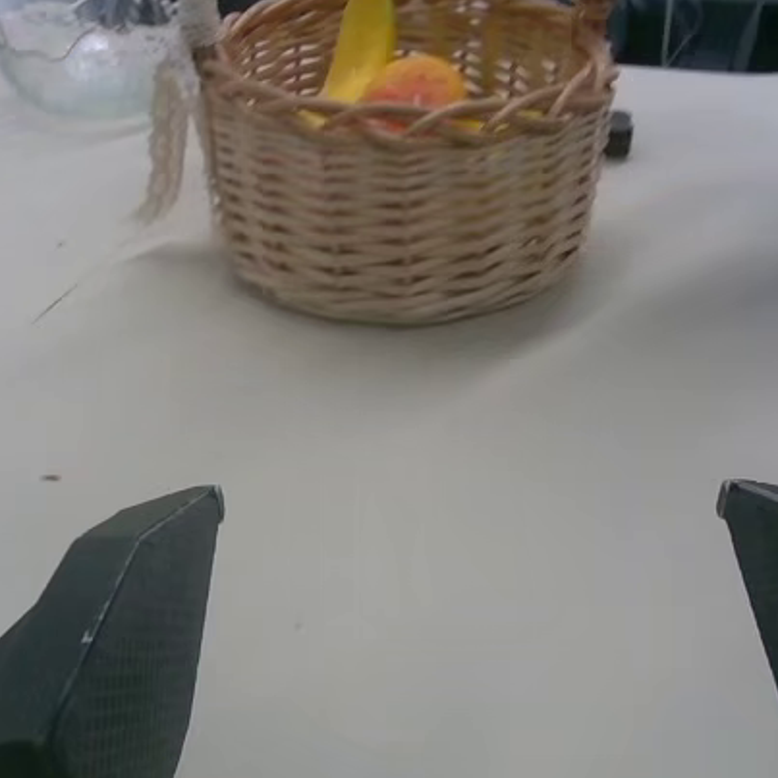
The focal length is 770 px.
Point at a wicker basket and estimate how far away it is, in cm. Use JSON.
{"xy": [452, 215], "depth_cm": 30.7}
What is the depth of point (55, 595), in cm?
6.9
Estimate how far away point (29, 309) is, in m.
0.361
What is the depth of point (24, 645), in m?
0.063
